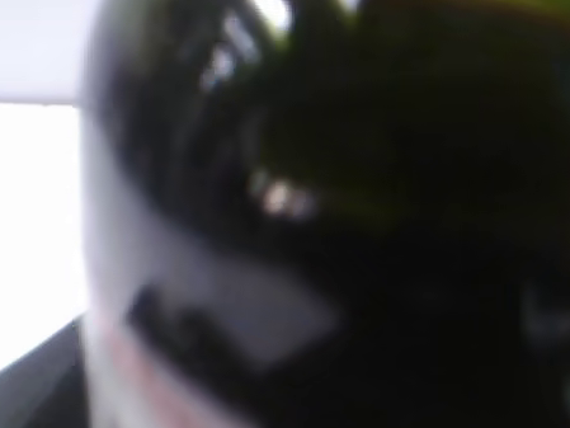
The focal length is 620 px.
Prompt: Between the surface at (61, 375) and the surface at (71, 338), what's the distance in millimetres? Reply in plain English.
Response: The actual distance between the surface at (61, 375) and the surface at (71, 338) is close to 10mm.

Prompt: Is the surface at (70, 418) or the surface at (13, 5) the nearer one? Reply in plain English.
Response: In the comparison between the surface at (70, 418) and the surface at (13, 5), the closer to the camera is the surface at (70, 418).

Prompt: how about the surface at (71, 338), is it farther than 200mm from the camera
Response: no

